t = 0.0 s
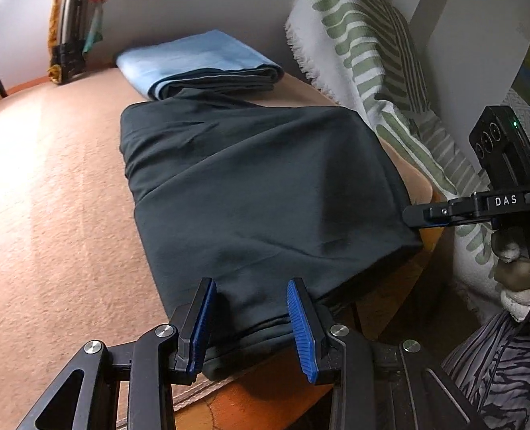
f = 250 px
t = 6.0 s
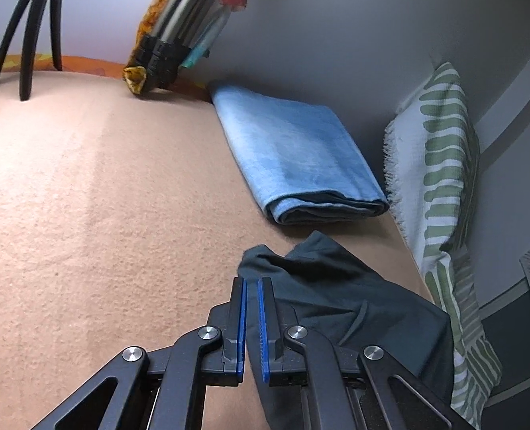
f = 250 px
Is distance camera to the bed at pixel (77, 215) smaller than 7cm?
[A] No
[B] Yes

[A]

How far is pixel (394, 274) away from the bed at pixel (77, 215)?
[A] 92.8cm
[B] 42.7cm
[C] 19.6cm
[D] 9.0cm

[B]

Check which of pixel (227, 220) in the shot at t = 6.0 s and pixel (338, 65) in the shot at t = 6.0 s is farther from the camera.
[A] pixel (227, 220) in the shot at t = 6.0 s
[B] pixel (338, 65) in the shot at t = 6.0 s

[B]

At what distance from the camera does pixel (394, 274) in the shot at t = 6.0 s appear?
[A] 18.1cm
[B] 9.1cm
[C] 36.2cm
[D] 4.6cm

[C]

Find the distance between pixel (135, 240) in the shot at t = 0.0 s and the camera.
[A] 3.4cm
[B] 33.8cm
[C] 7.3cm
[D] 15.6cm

[D]

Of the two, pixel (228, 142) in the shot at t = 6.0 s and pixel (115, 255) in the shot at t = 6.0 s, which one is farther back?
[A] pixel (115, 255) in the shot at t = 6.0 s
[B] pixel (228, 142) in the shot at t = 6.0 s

[B]

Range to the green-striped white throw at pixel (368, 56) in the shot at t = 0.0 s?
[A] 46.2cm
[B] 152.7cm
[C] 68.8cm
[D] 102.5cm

[A]

